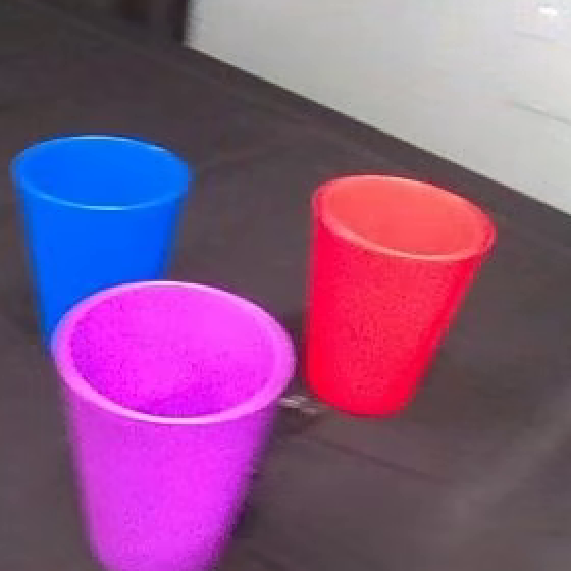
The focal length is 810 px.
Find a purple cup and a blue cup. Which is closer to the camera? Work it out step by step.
Purple cup: at (170, 437), depth: about 20.0 cm
Blue cup: at (96, 221), depth: about 28.2 cm
Depths: 20.0 < 28.2
Closer to the camera: purple cup
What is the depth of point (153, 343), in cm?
25.4
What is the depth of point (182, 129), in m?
0.552
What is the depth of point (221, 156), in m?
0.521
